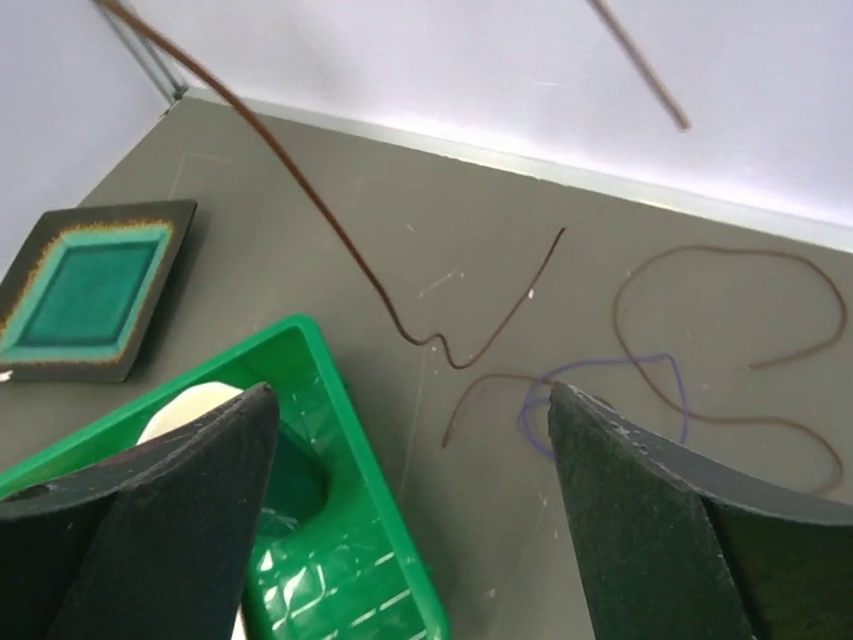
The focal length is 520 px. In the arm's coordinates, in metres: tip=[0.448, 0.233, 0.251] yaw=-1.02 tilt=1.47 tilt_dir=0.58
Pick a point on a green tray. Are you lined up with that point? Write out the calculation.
Green tray: pixel (348, 579)
Where the gripper would land if lowered straight down: (495, 549)
Gap right in the image: about -0.097 m
Gap up in the image: about -0.015 m
Image right, in the arm's axes = (cos(yaw), sin(yaw)) = (cos(-1.02), sin(-1.02)) = (0.523, -0.852)
Image up, in the arm's axes = (-sin(yaw), cos(yaw)) = (0.852, 0.523)
Move = gap right * image right + gap up * image up = -0.097 * (0.523, -0.852) + (-0.015) * (0.852, 0.523) = (-0.064, 0.075) m
New position = tip + move = (0.448, 0.233) + (-0.064, 0.075) = (0.384, 0.308) m
Length of the move = sqrt((-0.064)^2 + 0.075^2) = 0.099 m
Lined up (within 0.02 m)? 0.099 >= 0.02, so no
